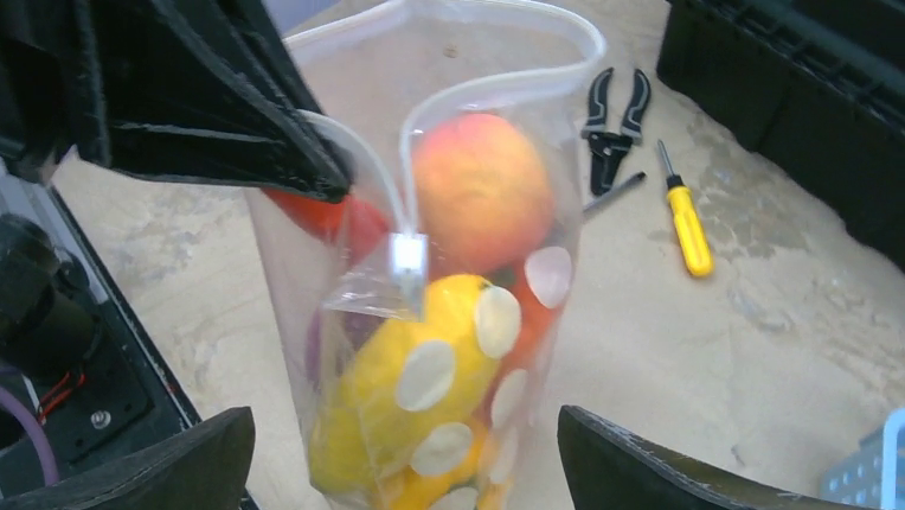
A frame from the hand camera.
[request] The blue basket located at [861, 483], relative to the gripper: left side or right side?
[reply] Right.
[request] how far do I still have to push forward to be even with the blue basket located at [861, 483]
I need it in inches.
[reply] 1.6 in.
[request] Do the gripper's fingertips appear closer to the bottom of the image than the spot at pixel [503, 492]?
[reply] No.
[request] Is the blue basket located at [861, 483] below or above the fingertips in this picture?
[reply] Below.
